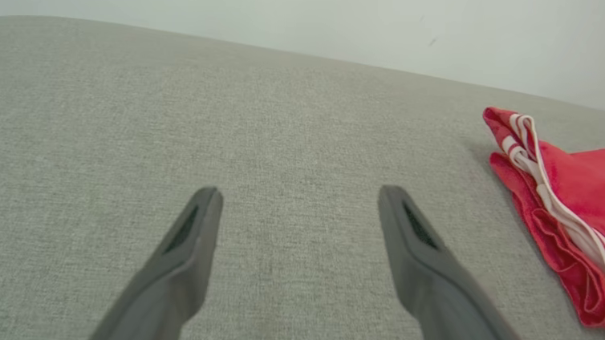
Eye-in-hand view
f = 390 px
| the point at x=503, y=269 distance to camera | 23.2 centimeters |
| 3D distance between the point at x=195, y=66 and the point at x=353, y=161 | 18.3 centimeters |
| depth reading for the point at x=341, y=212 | 23.9 centimeters |
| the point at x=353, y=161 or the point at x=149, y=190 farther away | the point at x=353, y=161 |
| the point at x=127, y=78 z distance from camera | 32.0 centimeters |
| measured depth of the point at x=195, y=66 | 36.2 centimeters |
